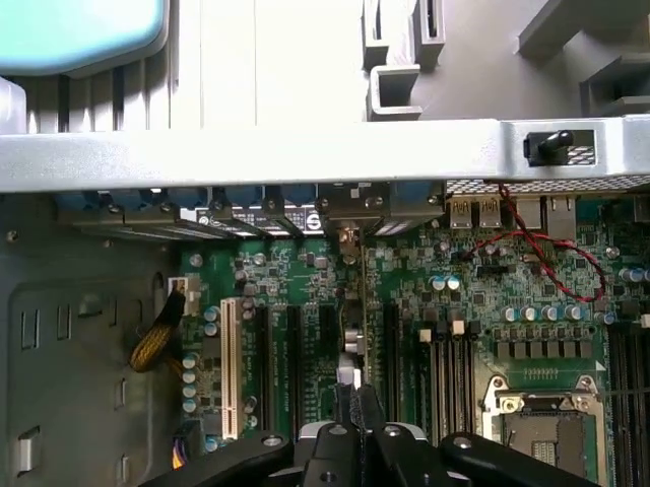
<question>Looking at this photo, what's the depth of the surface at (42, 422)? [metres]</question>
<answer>About 0.147 metres.</answer>
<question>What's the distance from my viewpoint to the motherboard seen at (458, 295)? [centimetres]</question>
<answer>About 25.8 centimetres.</answer>
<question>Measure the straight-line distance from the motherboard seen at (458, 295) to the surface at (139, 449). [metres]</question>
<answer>About 0.209 metres.</answer>
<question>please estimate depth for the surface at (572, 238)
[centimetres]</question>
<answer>About 23.0 centimetres.</answer>
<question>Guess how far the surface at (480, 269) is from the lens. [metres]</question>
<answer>About 0.255 metres.</answer>
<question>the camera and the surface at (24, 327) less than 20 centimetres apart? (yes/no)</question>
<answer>Yes.</answer>
